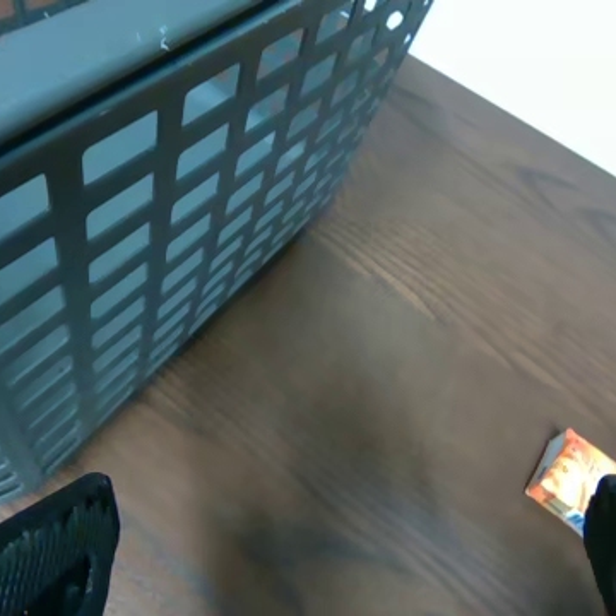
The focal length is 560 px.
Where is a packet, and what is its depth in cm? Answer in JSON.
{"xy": [575, 476], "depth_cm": 36.3}
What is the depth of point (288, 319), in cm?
40.6
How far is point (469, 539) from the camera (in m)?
0.352
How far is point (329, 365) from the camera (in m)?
0.394
